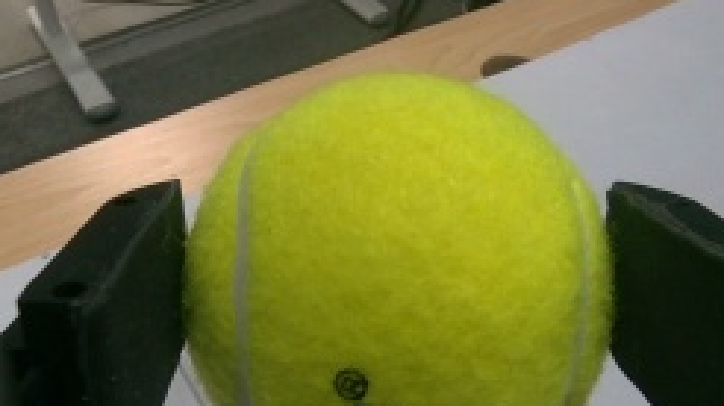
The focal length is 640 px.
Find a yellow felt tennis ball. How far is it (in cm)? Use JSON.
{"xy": [398, 295], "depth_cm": 8.3}
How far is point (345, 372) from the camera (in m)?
0.087
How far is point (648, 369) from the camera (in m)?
0.097
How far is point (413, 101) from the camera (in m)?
0.093
